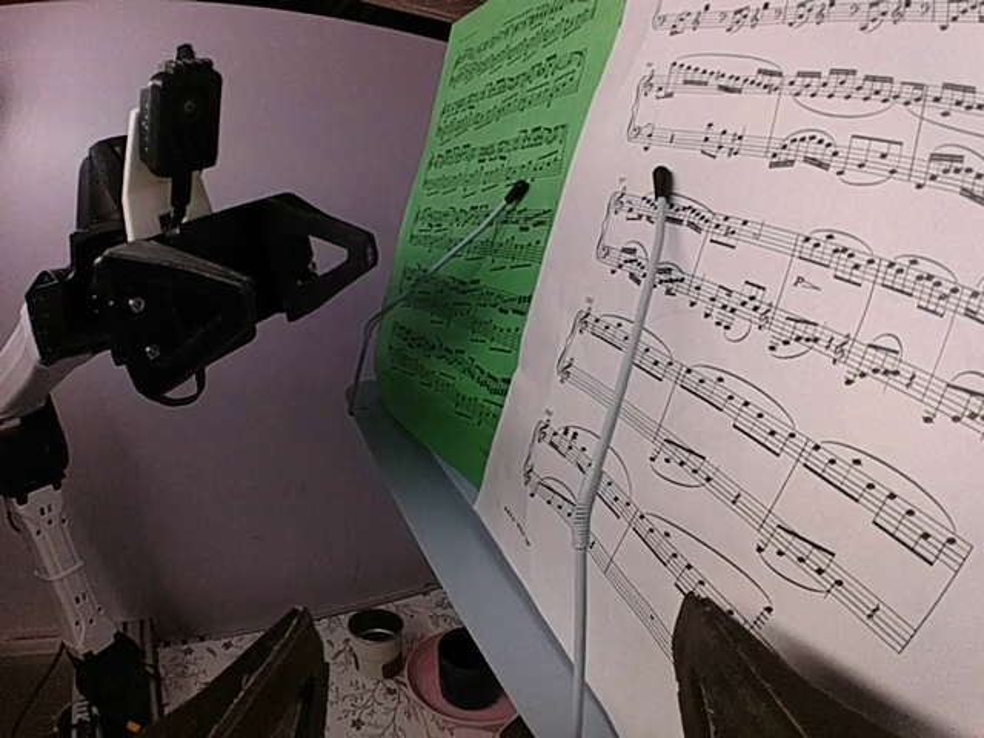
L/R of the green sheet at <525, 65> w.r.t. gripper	right
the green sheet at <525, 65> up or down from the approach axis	up
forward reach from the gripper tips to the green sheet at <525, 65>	0.226 meters
